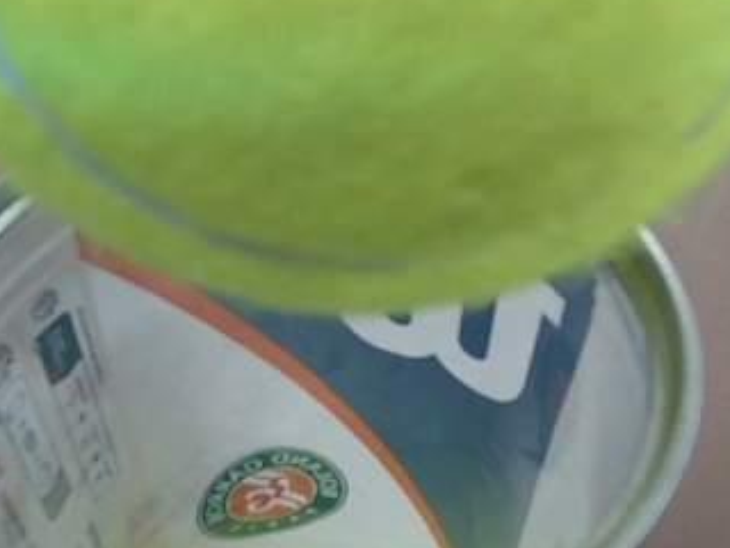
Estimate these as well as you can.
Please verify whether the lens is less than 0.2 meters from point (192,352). Yes.
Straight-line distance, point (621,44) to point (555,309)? Approximately 66 millimeters.
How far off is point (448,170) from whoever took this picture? Approximately 83 millimeters.
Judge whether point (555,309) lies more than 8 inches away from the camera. No.
